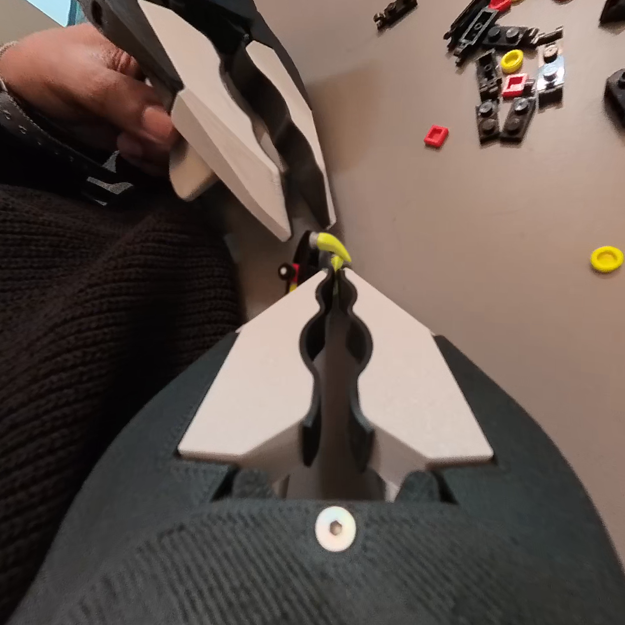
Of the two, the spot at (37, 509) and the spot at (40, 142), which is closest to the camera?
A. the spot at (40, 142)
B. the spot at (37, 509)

B. the spot at (37, 509)

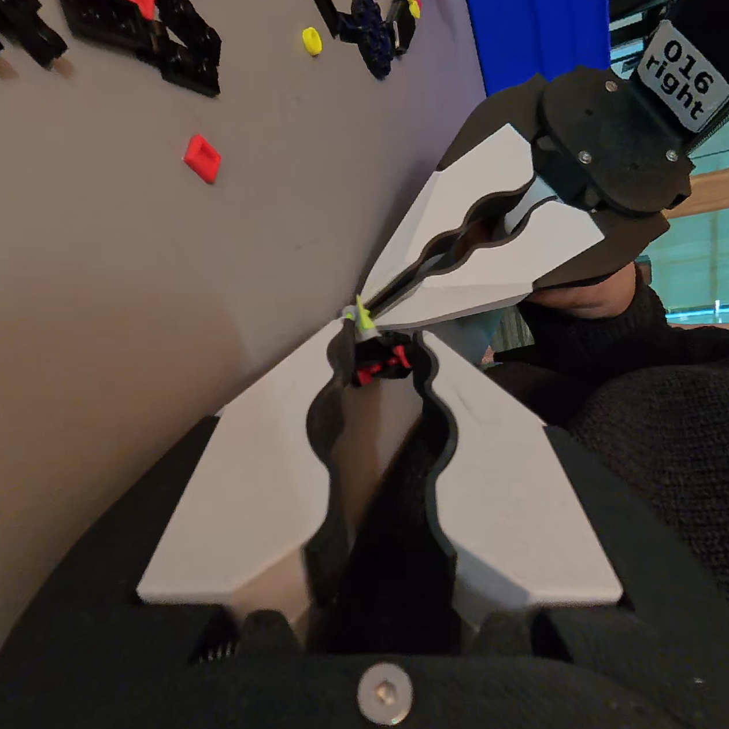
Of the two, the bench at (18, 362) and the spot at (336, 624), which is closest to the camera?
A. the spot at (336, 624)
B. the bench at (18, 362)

B. the bench at (18, 362)

